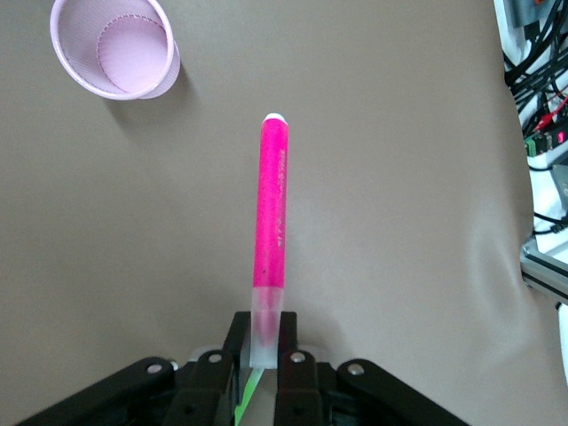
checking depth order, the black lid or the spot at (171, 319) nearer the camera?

No black lid visible.

